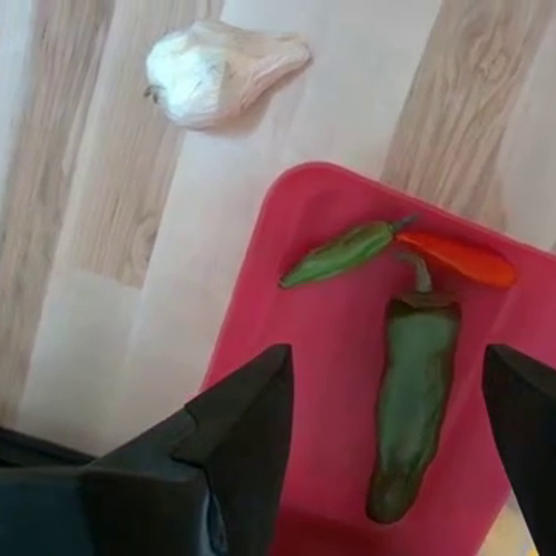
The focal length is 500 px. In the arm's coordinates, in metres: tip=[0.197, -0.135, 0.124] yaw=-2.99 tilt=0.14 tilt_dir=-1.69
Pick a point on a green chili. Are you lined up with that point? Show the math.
Green chili: at (337, 254)
Going straight down, the gripper lands at: (356, 268)
Error right in the picture ≈ -0.009 m
Error up in the picture ≈ 0.007 m
Picture right, in the arm's axes = (cos(yaw), sin(yaw)) = (cos(-2.99), sin(-2.99)) = (-0.989, -0.151)
Picture up, in the arm's axes = (-sin(yaw), cos(yaw)) = (0.151, -0.989)
Move = error right × picture right + error up × picture up = -0.009 × (-0.989, -0.151) + 0.007 × (0.151, -0.989) = (0.010, -0.006) m
Goal = tip + move = (0.197, -0.135) + (0.010, -0.006) = (0.207, -0.141) m
Length of the move = √(0.010² + (-0.006)²) = 0.012 m
Lined up (within 0.02 m)? 0.012 < 0.02, so yes
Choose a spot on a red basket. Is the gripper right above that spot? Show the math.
Red basket: at (325, 216)
Going straight down, the gripper lands at: (356, 268)
Error right in the picture ≈ -0.014 m
Error up in the picture ≈ 0.022 m
Picture right, in the arm's axes = (cos(yaw), sin(yaw)) = (cos(-2.99), sin(-2.99)) = (-0.989, -0.151)
Picture up, in the arm's axes = (-sin(yaw), cos(yaw)) = (0.151, -0.989)
Move = error right × picture right + error up × picture up = -0.014 × (-0.989, -0.151) + 0.022 × (0.151, -0.989) = (0.017, -0.020) m
Goal = tip + move = (0.197, -0.135) + (0.017, -0.020) = (0.214, -0.155) m
Length of the move = √(0.017² + (-0.020)²) = 0.026 m
Lined up (within 0.02 m)? 0.026 ≥ 0.02, so no
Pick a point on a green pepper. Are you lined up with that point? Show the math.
Green pepper: at (414, 403)
Going straight down, the gripper lands at: (356, 268)
Error right in the picture ≈ 0.024 m
Error up in the picture ≈ -0.055 m
Picture right, in the arm's axes = (cos(yaw), sin(yaw)) = (cos(-2.99), sin(-2.99)) = (-0.989, -0.151)
Picture up, in the arm's axes = (-sin(yaw), cos(yaw)) = (0.151, -0.989)
Move = error right × picture right + error up × picture up = 0.024 × (-0.989, -0.151) + (-0.055) × (0.151, -0.989) = (-0.032, 0.051) m
Goal = tip + move = (0.197, -0.135) + (-0.032, 0.051) = (0.165, -0.084) m
Length of the move = √((-0.032)² + 0.051²) = 0.060 m
Lined up (within 0.02 m)? 0.060 ≥ 0.02, so no
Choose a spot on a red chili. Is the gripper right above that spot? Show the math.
Red chili: at (457, 258)
Going straight down, the gripper lands at: (356, 268)
Error right in the picture ≈ 0.045 m
Error up in the picture ≈ 0.005 m
Picture right, in the arm's axes = (cos(yaw), sin(yaw)) = (cos(-2.99), sin(-2.99)) = (-0.989, -0.151)
Picture up, in the arm's axes = (-sin(yaw), cos(yaw)) = (0.151, -0.989)
Move = error right × picture right + error up × picture up = 0.045 × (-0.989, -0.151) + 0.005 × (0.151, -0.989) = (-0.044, -0.012) m
Goal = tip + move = (0.197, -0.135) + (-0.044, -0.012) = (0.153, -0.147) m
Length of the move = √((-0.044)² + (-0.012)²) = 0.046 m
Lined up (within 0.02 m)? 0.046 ≥ 0.02, so no
